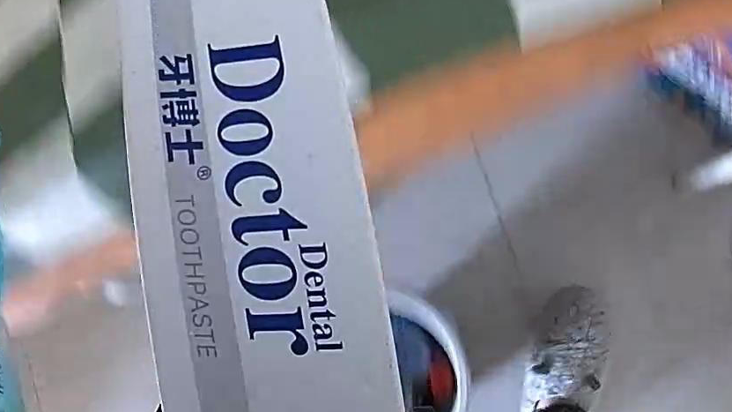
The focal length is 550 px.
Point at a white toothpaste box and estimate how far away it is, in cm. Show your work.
Position in the image: (265, 245)
Endpoints: (160, 396), (395, 356)
Span in the image = √((395 − 160)² + (396 − 356)²) = 238 px
Actual span ≈ 4.5 cm
Distance from the camera = focal length × actual span ÷ span in the image = 550 × 4.5 ÷ 238 = 10.4 cm
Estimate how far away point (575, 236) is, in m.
0.744
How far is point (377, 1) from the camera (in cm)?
18.8
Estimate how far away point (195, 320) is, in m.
0.101
